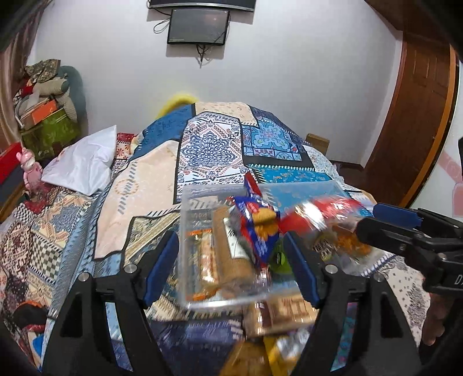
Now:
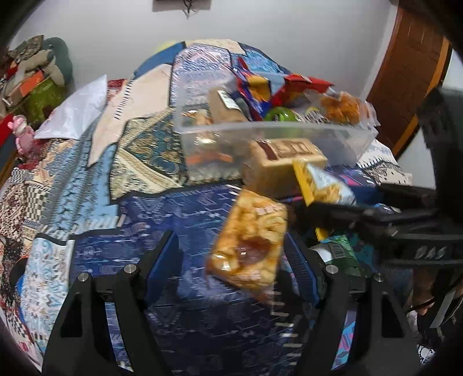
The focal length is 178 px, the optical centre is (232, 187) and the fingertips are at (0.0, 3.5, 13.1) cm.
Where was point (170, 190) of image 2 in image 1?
[177, 322]
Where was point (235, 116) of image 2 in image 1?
[240, 269]
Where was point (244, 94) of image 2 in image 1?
[248, 235]
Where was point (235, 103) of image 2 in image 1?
[240, 246]
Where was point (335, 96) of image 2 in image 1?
[347, 227]
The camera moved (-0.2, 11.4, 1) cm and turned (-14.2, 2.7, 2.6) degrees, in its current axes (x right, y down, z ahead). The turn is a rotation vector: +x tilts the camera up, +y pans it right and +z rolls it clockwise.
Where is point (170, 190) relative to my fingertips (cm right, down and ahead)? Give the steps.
Same point in image 1: (177, 322)
Lens distortion: too large to triangulate
Depth ~ 18.0 cm
Right of the camera = (x - centre x) * depth / focal length = (170 - 232) * 18.0 / 178 = -6.3 cm
Down from the camera = (y - centre y) * depth / focal length = (190 - 187) * 18.0 / 178 = 0.3 cm
Offset = (right, down, depth) - fingertips = (-6.3, 0.3, 18.0) - (0.0, 3.5, 13.1) = (-6.3, -3.2, 4.9) cm
If I closed now, would that point be between the fingertips? no
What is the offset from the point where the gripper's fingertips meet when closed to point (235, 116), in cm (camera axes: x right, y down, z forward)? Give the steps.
Same point in image 1: (240, 269)
Lens distortion: too large to triangulate
Depth ~ 17.4 cm
Right of the camera ~ 0.4 cm
Down from the camera ~ -7.3 cm
Offset = (right, down, depth) - fingertips = (0.4, -7.3, 17.4) - (0.0, 3.5, 13.1) = (0.4, -10.8, 4.3) cm
If I closed now, would that point be between the fingertips? no
